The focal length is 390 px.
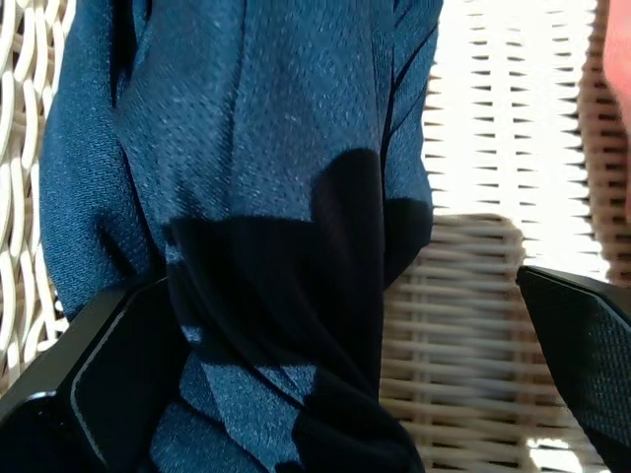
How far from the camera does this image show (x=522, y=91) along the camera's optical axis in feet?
0.367

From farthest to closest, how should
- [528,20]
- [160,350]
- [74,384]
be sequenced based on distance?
[528,20] > [160,350] > [74,384]

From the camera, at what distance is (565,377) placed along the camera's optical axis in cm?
8.5

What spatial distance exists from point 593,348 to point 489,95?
0.075 meters

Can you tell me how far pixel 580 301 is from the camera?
0.080m

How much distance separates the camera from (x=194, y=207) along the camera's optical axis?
0.229 ft

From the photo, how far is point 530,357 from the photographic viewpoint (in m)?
0.099

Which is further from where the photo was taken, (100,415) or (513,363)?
(513,363)

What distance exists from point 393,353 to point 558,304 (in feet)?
0.134

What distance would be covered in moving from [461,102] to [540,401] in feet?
0.279

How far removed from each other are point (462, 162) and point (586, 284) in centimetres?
4.7

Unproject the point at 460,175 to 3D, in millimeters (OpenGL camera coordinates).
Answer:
(42, 18, -111)

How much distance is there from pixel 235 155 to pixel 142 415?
0.185 feet

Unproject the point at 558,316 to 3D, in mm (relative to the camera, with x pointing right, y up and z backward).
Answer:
(54, -17, -86)

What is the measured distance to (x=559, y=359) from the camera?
0.284ft

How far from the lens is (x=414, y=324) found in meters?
0.104

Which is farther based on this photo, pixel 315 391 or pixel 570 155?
pixel 570 155

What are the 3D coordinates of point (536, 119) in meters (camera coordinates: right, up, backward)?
(0.064, 0.035, -0.111)

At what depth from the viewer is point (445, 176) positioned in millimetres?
112

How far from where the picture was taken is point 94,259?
84 mm

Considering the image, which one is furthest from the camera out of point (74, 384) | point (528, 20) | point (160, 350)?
point (528, 20)

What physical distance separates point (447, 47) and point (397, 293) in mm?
77

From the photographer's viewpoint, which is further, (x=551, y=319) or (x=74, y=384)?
(x=551, y=319)
